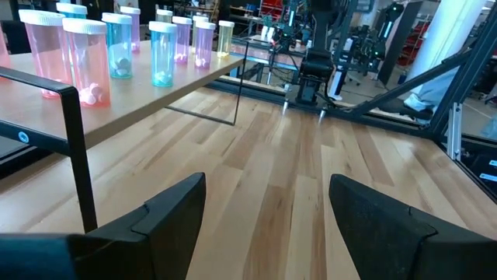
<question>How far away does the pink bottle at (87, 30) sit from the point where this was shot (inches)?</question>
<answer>6.7 inches.</answer>
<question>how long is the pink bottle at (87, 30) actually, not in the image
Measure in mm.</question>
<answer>61 millimetres.</answer>
